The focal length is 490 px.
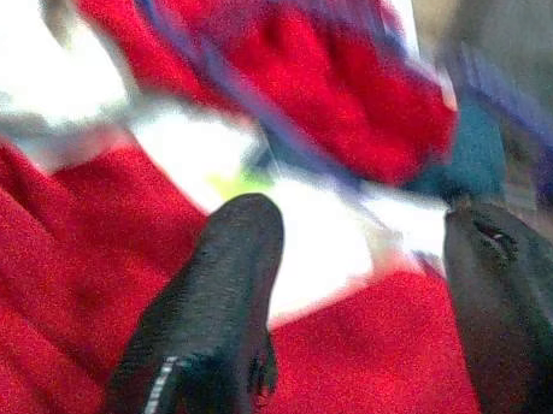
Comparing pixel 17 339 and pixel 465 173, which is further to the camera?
pixel 465 173

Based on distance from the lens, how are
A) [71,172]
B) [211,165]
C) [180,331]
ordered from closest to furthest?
[180,331] < [71,172] < [211,165]

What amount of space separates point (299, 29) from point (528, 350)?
0.839ft

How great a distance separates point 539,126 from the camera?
0.625 feet

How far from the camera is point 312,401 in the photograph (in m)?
0.15

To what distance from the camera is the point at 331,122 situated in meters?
0.28

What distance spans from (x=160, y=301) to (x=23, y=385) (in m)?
0.07

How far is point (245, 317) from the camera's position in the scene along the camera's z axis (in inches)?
2.60

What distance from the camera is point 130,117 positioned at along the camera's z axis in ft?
0.87

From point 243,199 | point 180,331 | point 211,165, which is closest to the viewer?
point 180,331

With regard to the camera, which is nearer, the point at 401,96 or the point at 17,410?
the point at 17,410

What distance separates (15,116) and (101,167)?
70 millimetres

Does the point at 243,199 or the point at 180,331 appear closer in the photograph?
the point at 180,331

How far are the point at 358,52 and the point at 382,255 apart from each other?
0.432 ft

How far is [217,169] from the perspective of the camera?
0.845 ft

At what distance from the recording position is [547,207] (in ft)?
0.65

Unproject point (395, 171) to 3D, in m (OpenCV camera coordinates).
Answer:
(0.071, -0.021, 0.284)

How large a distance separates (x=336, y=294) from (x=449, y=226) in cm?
9.8

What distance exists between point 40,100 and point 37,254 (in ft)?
0.41

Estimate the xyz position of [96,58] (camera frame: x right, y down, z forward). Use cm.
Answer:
(-9.5, -7.9, 26.2)

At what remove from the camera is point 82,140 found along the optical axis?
0.831 feet

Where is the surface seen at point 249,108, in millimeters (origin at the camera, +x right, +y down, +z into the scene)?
(-15, -55, 276)

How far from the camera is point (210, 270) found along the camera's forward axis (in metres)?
0.07
